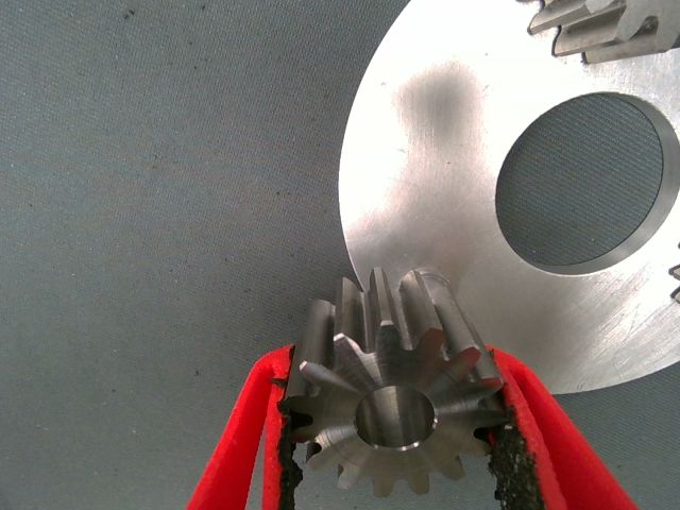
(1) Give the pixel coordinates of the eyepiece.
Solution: Not found.
